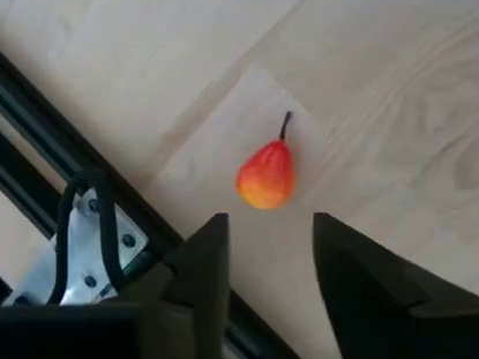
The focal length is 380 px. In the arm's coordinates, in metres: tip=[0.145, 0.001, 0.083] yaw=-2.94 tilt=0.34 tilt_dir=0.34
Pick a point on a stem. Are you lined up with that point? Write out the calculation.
Stem: at (289, 116)
Going straight down, the gripper lands at: (314, 134)
Offset right in the image ≈ -0.013 m
Offset up in the image ≈ 0.009 m
Image right, in the arm's axes = (cos(yaw), sin(yaw)) = (cos(-2.94), sin(-2.94)) = (-0.980, -0.200)
Image up, in the arm's axes = (-sin(yaw), cos(yaw)) = (0.200, -0.980)
Move = offset right · image right + offset up · image up = -0.013 · (-0.980, -0.200) + 0.009 · (0.200, -0.980) = (0.015, -0.006) m
Target = tip + move = (0.145, 0.001) + (0.015, -0.006) = (0.160, -0.005) m
Distance to move = √(0.015² + (-0.006)²) = 0.016 m
Lined up (within 0.02 m)? 0.016 < 0.02, so yes
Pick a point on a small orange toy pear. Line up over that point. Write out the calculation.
Small orange toy pear: at (266, 178)
Going straight down, the gripper lands at: (314, 134)
Offset right in the image ≈ -0.019 m
Offset up in the image ≈ -0.018 m
Image right, in the arm's axes = (cos(yaw), sin(yaw)) = (cos(-2.94), sin(-2.94)) = (-0.980, -0.200)
Image up, in the arm's axes = (-sin(yaw), cos(yaw)) = (0.200, -0.980)
Move = offset right · image right + offset up · image up = -0.019 · (-0.980, -0.200) + (-0.018) · (0.200, -0.980) = (0.015, 0.021) m
Target = tip + move = (0.145, 0.001) + (0.015, 0.021) = (0.160, 0.022) m
Distance to move = √(0.015² + 0.021²) = 0.026 m
Already lined up (within 0.02 m)? 0.026 ≥ 0.02, so no
